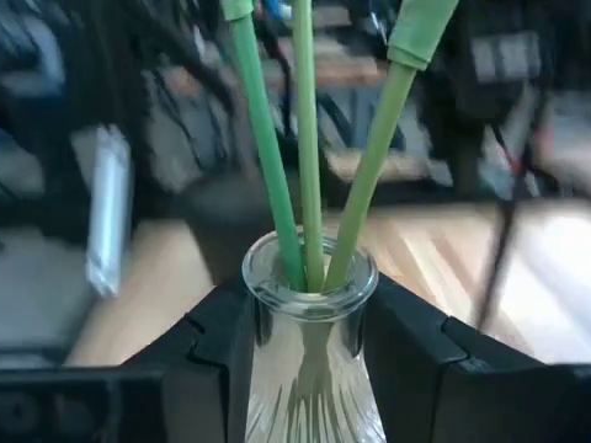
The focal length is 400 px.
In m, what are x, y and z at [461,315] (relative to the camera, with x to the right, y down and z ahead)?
(0.125, 0.071, 0.309)

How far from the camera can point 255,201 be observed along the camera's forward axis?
0.275 metres

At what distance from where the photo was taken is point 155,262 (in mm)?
372

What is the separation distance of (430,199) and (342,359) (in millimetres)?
388

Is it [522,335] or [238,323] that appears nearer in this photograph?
[238,323]

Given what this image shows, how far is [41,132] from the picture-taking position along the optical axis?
0.512 m

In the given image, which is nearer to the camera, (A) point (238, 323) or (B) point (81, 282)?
(A) point (238, 323)

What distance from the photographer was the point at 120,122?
1.240 feet

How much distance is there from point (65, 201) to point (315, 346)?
17.40 inches

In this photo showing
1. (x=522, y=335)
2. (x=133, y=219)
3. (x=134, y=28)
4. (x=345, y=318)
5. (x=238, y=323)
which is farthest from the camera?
(x=133, y=219)

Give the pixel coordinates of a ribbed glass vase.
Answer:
(309, 351)

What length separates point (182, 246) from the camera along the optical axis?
39.7 centimetres

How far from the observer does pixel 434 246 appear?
0.392 meters

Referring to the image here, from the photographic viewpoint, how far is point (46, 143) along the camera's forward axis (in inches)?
19.81

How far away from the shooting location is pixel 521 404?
4.4 centimetres

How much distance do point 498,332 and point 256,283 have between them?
0.257 m

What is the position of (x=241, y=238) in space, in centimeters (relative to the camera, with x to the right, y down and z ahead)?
(-3.8, 1.1, 27.7)

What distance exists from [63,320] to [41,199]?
0.690ft
